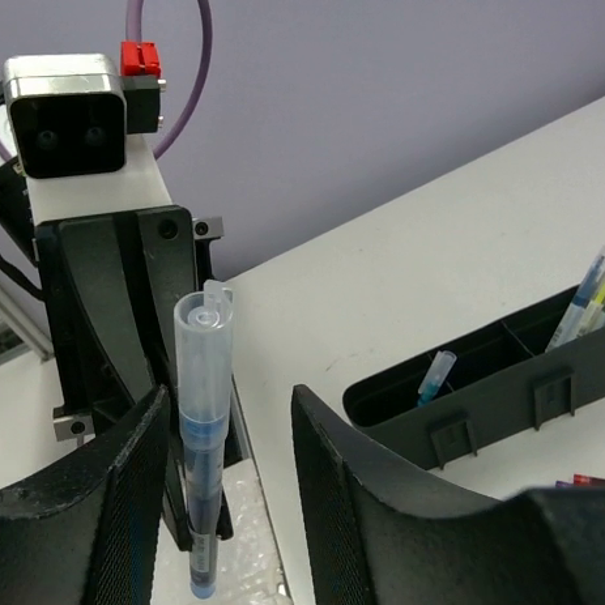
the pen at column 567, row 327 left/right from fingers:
Right 28.3 cm.
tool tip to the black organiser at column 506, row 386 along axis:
14.4 cm.
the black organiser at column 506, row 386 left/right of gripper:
Right.
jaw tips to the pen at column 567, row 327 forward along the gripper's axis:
19.2 cm.
